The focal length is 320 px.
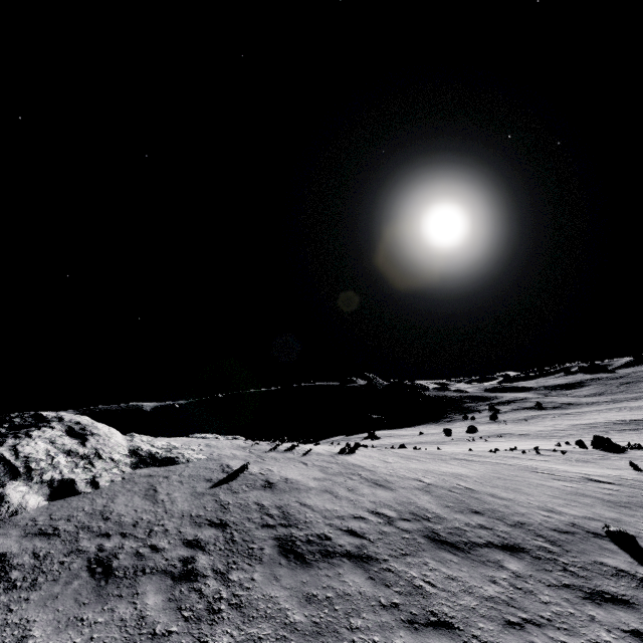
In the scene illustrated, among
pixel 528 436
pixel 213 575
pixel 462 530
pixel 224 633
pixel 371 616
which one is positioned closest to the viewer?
pixel 224 633

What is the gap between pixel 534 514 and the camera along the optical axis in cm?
1084

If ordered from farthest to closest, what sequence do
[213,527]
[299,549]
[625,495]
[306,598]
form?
[625,495] → [213,527] → [299,549] → [306,598]

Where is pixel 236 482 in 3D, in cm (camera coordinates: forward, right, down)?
(1208, -319, 606)

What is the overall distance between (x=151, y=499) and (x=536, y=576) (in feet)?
35.7

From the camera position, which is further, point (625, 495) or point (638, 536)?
point (625, 495)

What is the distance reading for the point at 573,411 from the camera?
220 feet

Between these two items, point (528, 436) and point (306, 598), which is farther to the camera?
point (528, 436)

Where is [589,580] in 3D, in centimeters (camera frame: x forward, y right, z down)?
(745, 621, 600)

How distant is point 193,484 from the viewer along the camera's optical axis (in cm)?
1169

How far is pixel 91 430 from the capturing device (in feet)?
44.5

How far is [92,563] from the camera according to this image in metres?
7.16

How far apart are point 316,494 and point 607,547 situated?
8504 millimetres

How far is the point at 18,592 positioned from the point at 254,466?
8.51 metres

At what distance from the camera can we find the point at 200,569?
7.16 m

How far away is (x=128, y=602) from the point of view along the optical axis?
6.10 meters

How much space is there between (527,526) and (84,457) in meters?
15.5

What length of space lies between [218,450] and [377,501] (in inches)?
365

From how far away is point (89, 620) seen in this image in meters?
5.64

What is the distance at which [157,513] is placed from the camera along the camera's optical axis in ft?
31.1

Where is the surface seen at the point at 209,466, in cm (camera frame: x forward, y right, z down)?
(1381, -481, 624)

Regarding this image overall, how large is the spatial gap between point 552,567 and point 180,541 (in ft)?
30.4

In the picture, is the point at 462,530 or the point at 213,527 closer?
the point at 213,527
